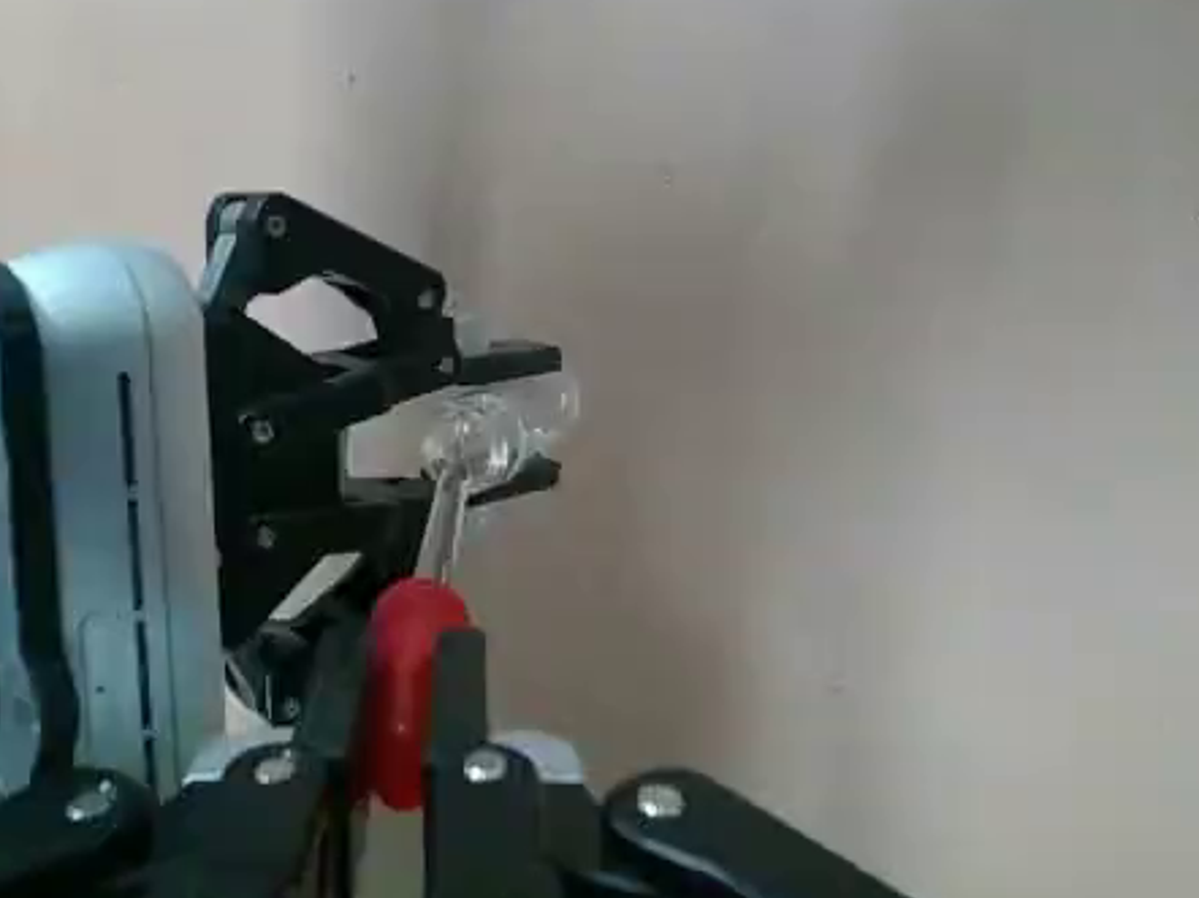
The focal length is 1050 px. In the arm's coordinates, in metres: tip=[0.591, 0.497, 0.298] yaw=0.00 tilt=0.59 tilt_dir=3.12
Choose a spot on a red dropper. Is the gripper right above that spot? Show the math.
Red dropper: at (405, 682)
Where the gripper would land: (871, 388)
Offset right in the image ≈ 0.008 m (measured parallel to the ground, though from here the point appears left of the landing spot)
Offset up in the image ≈ 0.006 m (measured parallel to the ground, though from here the point appears below the landing spot)
Image right, in the arm's axes = (cos(yaw), sin(yaw)) = (cos(0.00), sin(0.00)) = (1.000, 0.000)
Image up, in the arm's axes = (-sin(yaw), cos(yaw)) = (0.000, 1.000)
Move = offset right × image right + offset up × image up = 0.008 × (1.000, 0.000) + 0.006 × (0.000, 1.000) = (0.008, 0.006) m
Target = tip + move = (0.591, 0.497) + (0.008, 0.006) = (0.599, 0.503) m
Length of the move = √(0.008² + 0.006²) = 0.010 m
Lined up (within 0.02 m)? 0.010 < 0.02, so yes
